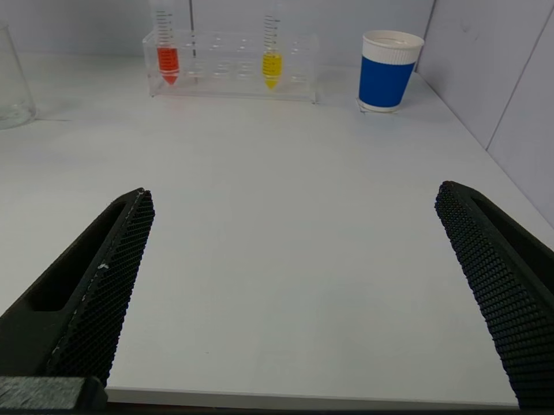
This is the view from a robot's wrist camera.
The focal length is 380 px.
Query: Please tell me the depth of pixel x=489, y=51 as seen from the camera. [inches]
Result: The depth is 18.1 in.
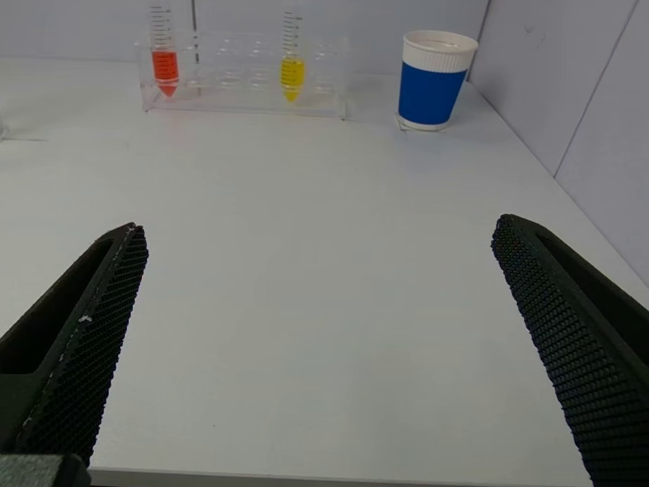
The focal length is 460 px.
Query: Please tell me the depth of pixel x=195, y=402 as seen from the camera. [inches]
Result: The depth is 9.1 in.
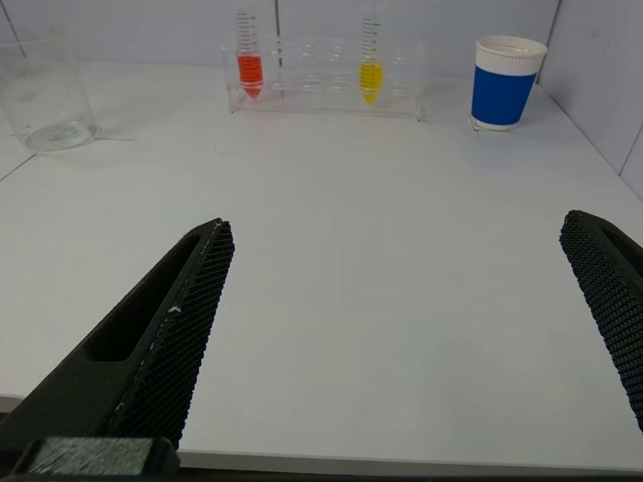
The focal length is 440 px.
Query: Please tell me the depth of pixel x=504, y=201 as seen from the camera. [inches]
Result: The depth is 15.1 in.
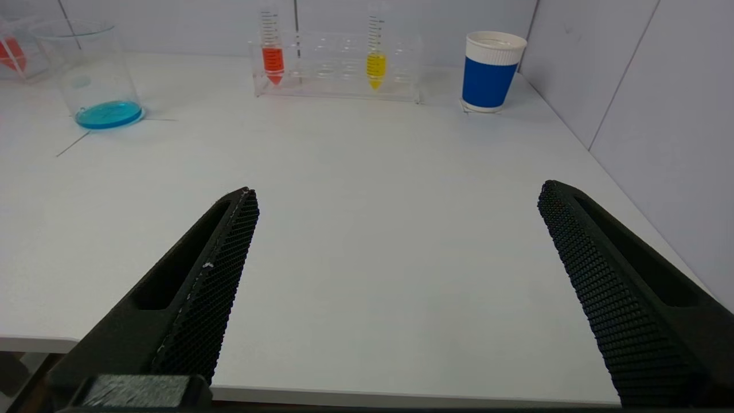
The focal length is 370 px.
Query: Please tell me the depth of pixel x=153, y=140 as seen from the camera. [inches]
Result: The depth is 16.6 in.
